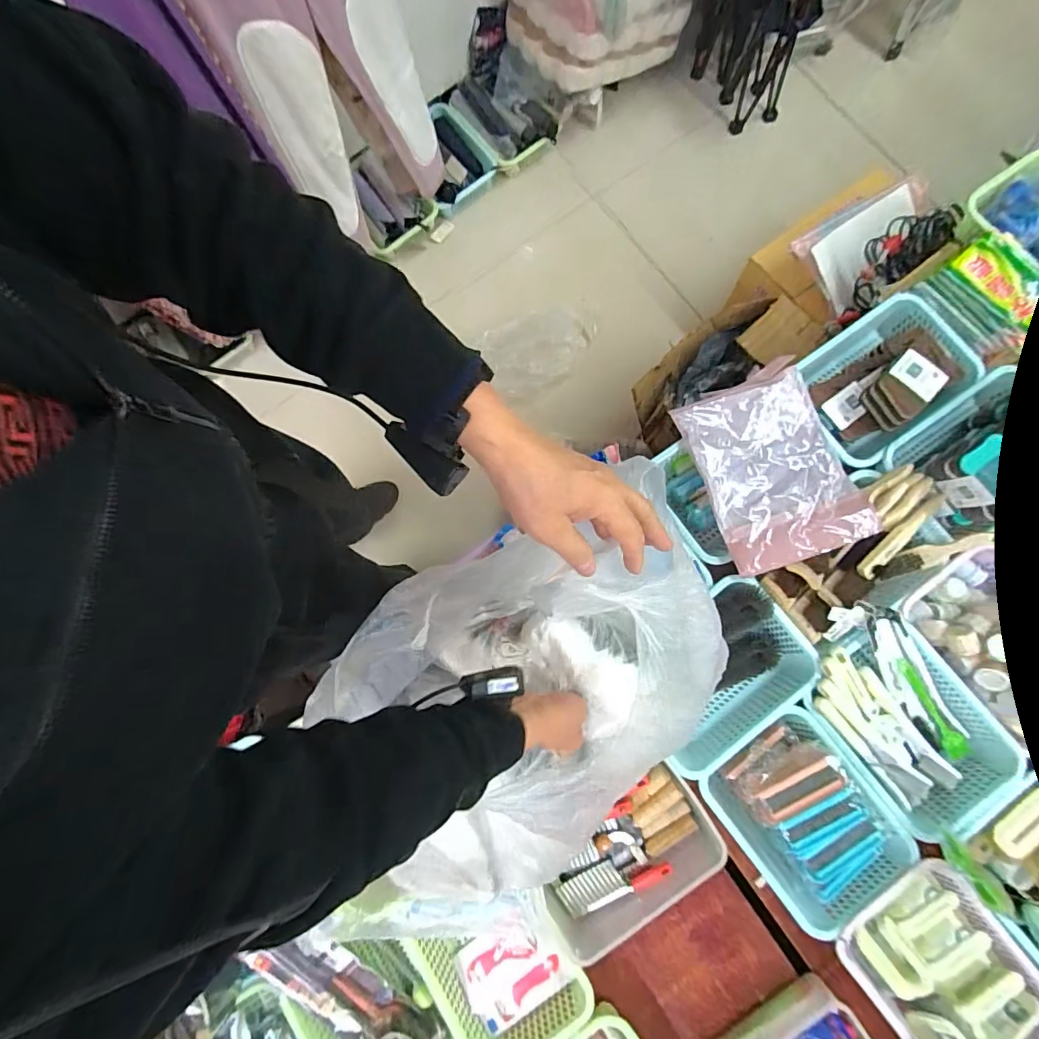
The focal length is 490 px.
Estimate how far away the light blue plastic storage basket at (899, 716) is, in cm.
82.6
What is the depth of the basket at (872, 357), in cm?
90.1
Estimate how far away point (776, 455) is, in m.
0.865
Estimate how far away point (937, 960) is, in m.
0.740
